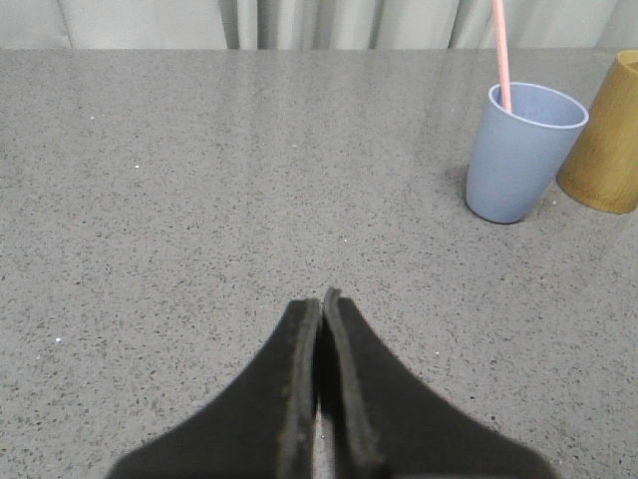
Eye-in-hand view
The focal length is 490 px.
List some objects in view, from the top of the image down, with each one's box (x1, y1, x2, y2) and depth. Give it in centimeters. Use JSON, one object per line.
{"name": "pink straw", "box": [492, 0, 512, 113], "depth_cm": 40.0}
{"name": "brown cup", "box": [557, 50, 638, 214], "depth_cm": 45.5}
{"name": "light blue cup", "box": [466, 83, 589, 224], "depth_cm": 38.4}

